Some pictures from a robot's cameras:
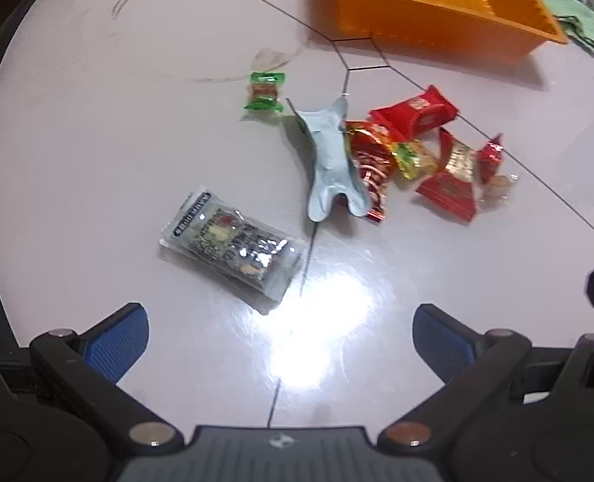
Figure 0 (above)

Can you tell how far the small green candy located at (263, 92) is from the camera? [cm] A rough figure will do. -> approximately 34 cm
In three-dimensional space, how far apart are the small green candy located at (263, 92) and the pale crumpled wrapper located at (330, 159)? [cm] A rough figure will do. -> approximately 9 cm
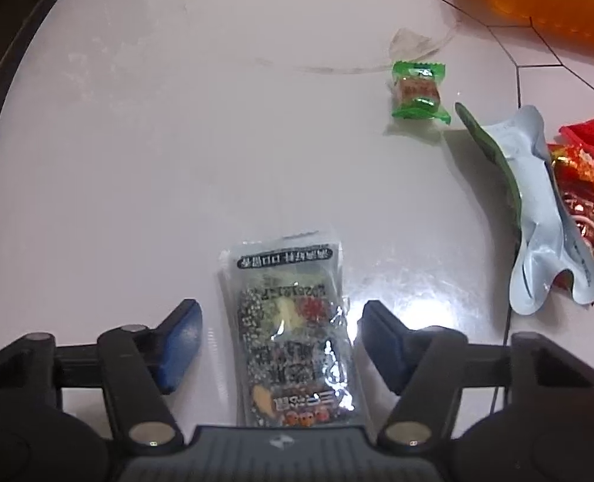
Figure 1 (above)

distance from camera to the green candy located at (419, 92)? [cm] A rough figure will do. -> approximately 21 cm
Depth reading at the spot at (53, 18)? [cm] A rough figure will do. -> approximately 28 cm
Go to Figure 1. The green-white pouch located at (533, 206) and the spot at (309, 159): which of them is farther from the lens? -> the spot at (309, 159)
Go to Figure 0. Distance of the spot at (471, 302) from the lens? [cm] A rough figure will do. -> approximately 30 cm
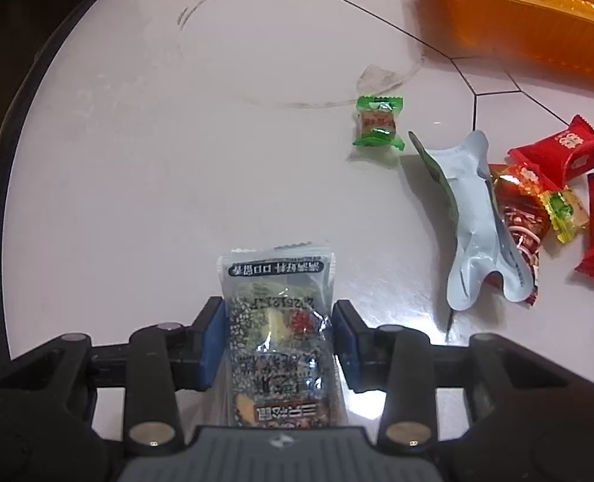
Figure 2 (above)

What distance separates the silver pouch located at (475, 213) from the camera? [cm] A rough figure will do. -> approximately 21 cm
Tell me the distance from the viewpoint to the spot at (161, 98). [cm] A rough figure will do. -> approximately 30 cm
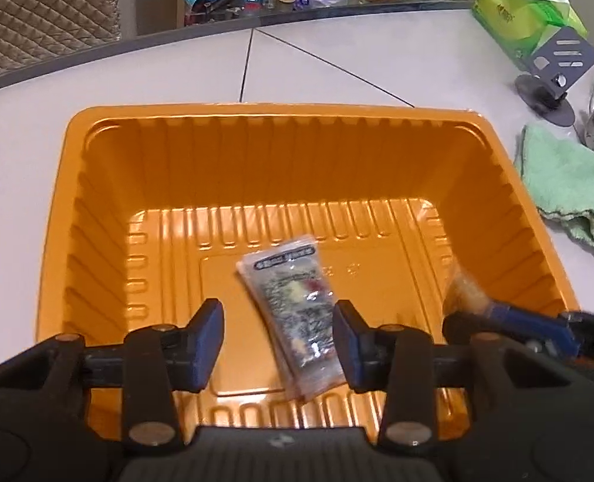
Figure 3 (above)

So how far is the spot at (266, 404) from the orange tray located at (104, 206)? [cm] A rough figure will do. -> approximately 14 cm
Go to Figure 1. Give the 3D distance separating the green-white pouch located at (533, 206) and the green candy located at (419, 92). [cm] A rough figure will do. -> approximately 9 cm
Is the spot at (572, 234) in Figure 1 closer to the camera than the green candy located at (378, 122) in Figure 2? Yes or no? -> yes
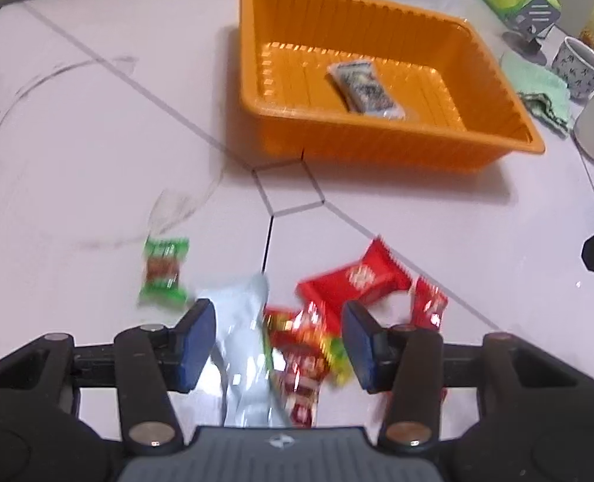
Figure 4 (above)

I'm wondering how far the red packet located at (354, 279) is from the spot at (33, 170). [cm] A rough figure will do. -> approximately 26 cm
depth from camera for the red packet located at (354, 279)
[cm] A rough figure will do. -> approximately 28 cm
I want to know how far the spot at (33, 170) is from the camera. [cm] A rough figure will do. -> approximately 30 cm
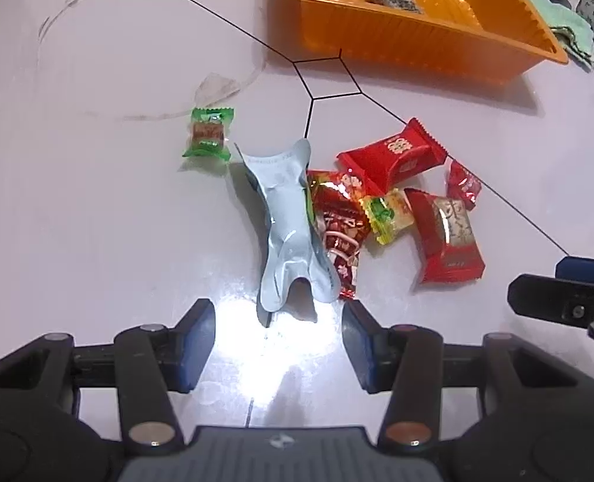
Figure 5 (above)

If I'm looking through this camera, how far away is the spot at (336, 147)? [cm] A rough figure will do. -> approximately 31 cm
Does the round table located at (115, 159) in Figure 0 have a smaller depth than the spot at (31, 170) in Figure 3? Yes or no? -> no
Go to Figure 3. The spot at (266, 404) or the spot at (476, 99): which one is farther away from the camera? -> the spot at (476, 99)
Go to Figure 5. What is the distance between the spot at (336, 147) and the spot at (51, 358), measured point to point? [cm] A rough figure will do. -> approximately 26 cm
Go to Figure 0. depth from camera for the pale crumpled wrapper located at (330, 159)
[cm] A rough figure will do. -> approximately 31 cm
